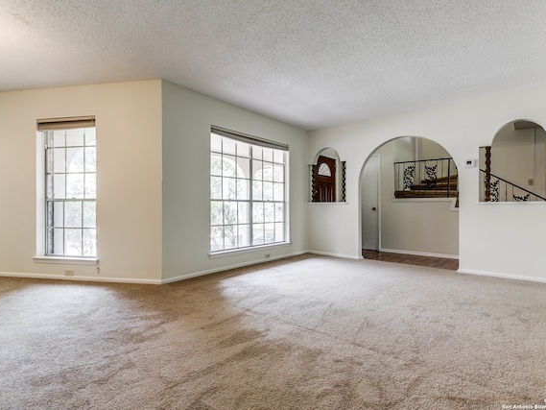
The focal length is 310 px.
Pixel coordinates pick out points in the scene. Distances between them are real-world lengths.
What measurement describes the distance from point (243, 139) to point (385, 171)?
3.90 metres

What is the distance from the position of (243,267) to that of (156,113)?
8.45 feet

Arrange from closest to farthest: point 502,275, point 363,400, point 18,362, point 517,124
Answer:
point 363,400 < point 18,362 < point 502,275 < point 517,124

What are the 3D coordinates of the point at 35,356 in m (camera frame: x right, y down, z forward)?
(-1.58, 1.01, 2.10)

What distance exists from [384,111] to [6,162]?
5.74 metres

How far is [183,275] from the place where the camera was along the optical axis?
4228 millimetres

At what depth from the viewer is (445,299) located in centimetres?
330

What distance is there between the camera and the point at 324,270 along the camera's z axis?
4767 millimetres

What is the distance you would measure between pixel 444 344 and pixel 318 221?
4.20 meters

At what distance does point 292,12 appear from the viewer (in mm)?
2564

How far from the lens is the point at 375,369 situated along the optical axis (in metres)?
1.89

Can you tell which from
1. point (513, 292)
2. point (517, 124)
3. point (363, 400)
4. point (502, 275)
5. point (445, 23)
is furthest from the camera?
point (517, 124)

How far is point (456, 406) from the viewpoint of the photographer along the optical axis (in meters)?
1.53

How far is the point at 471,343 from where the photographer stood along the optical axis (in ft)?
7.33

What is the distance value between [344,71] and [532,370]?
3.21m

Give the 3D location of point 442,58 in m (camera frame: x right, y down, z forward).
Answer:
(1.81, -1.56, 3.30)

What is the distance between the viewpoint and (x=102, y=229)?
414 cm

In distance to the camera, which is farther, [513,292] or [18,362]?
[513,292]

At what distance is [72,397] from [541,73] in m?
5.33

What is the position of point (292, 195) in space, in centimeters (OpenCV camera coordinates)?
(38, -19, 612)

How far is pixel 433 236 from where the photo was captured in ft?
21.5

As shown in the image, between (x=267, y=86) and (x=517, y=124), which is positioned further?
(x=517, y=124)

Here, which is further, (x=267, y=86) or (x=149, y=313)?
(x=267, y=86)
